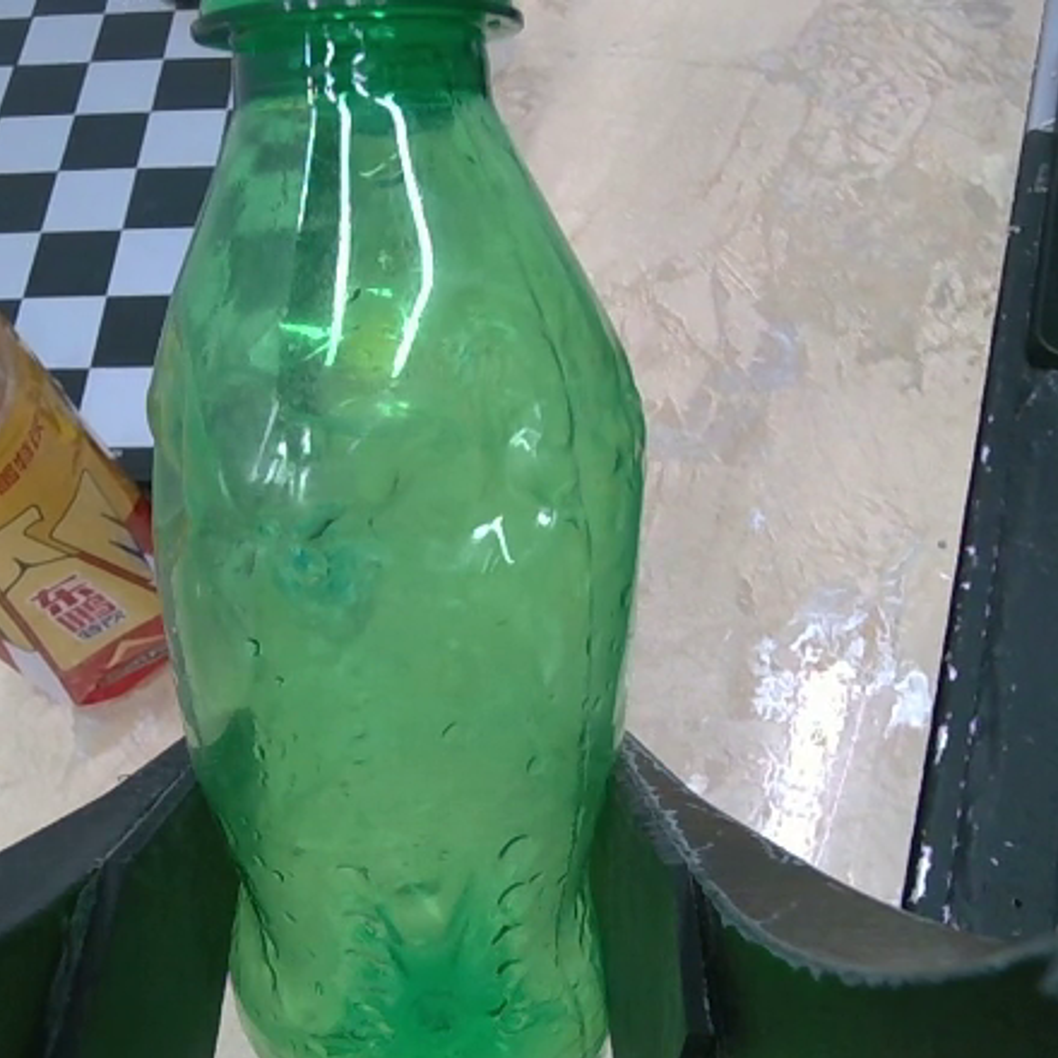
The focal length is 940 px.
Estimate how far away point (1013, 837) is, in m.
0.287
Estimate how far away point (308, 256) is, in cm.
8.5
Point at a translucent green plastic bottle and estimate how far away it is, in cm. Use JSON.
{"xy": [395, 407], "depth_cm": 8.5}
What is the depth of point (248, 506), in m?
0.087
